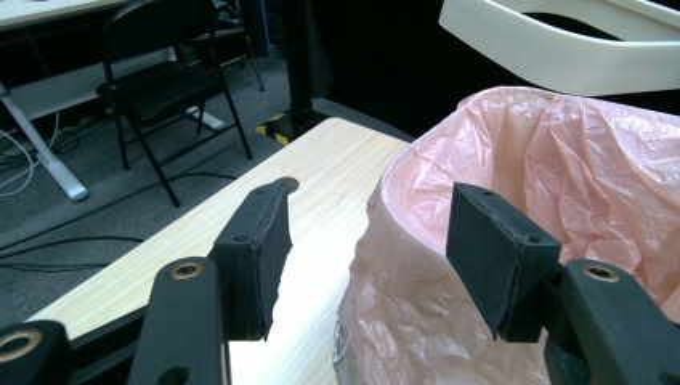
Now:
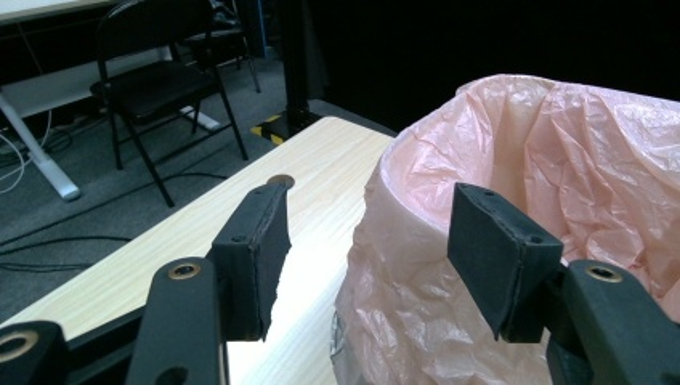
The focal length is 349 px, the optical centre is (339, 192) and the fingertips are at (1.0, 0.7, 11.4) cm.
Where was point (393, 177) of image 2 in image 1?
[394, 196]
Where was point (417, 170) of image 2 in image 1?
[417, 187]
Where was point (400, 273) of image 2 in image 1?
[401, 290]
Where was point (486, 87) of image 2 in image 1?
[486, 99]
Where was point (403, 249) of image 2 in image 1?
[404, 268]
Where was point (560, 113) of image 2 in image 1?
[559, 124]
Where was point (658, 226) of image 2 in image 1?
[655, 238]
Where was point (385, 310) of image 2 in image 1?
[387, 322]
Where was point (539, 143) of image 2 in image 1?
[539, 154]
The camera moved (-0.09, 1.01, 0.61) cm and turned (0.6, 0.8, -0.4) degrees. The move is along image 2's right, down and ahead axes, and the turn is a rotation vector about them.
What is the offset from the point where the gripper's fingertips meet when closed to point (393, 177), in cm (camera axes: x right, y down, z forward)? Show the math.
Match in image 1: (394, 196)
Lens distortion: small
Without the rotation = (394, 196) rotated by (-0.6, -0.8, 0.4) degrees = (389, 200)
Shift in y = 200 − 177 = 23 px
Pixels from centre = 200 − 192 = 8 px
Depth = (focal length × move down − pixels from centre × move ahead) ÷ shift = (349 × 1.01 − 8 × 0.61) ÷ 23 = (352.49 − 4.88) ÷ 23 = 347.61 ÷ 23 = 15.1 cm
Right of the camera = (x − centre x) × depth ÷ focal length = (393 − 339) × 15.1 ÷ 349 = 2.3 cm
Down from the camera = (y − centre y) × depth ÷ focal length = (177 − 192) × 15.1 ÷ 349 = -0.6 cm
From the fingertips = (right, down, depth) − fingertips = (2.3, -0.6, 15.1) − (1.0, 0.7, 11.4) = (1.3, -1.3, 3.7) cm
If I closed now, would that point be between the fingertips? no
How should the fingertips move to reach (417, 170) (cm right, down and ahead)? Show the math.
Match in image 1: (417, 187)
Lens distortion: small
Without the rotation = (417, 187) rotated by (-0.6, -0.8, 0.4) degrees = (412, 191)
Shift in y = 191 − 170 = 21 px
Pixels from centre = 191 − 192 = -1 px
Depth = (focal length × move down − pixels from centre × move ahead) ÷ shift = (349 × 1.01 − (-1) × 0.61) ÷ 21 = (352.49 − (-0.61)) ÷ 21 = 353.1 ÷ 21 = 16.8 cm
Right of the camera = (x − centre x) × depth ÷ focal length = (417 − 339) × 16.8 ÷ 349 = 3.8 cm
Down from the camera = (y − centre y) × depth ÷ focal length = (170 − 192) × 16.8 ÷ 349 = -1.1 cm
From the fingertips = (right, down, depth) − fingertips = (3.8, -1.1, 16.8) − (1.0, 0.7, 11.4) = (2.8, -1.8, 5.4) cm
If I closed now, would that point be between the fingertips? no
